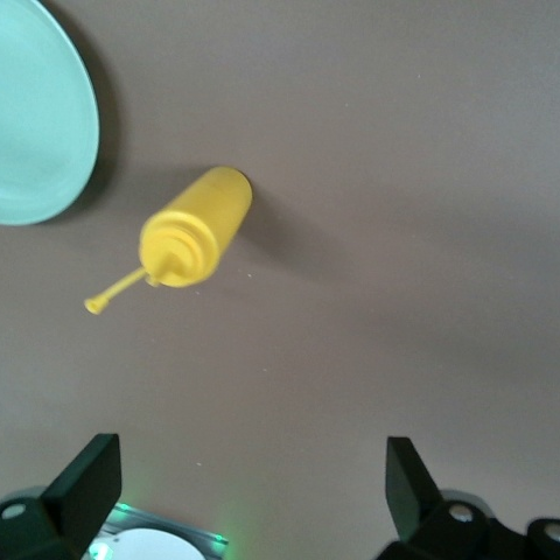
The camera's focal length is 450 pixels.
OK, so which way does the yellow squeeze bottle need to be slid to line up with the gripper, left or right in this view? right
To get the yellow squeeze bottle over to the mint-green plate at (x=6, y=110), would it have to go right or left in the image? left
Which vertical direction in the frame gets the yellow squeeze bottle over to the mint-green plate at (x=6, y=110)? up
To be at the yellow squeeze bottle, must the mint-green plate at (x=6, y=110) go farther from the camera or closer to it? closer
